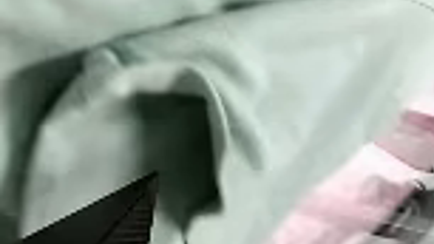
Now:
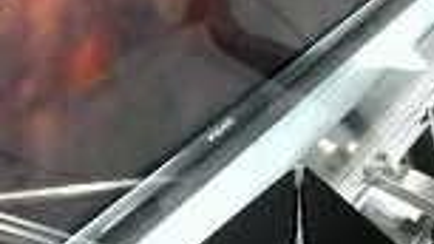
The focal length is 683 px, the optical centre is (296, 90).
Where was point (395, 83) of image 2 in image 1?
out of view
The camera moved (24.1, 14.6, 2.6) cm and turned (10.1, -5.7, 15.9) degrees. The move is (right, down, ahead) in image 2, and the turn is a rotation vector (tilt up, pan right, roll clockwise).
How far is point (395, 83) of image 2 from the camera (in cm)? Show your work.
Same point in image 1: out of view, so can't triangulate
Depth ≈ 67.2 cm
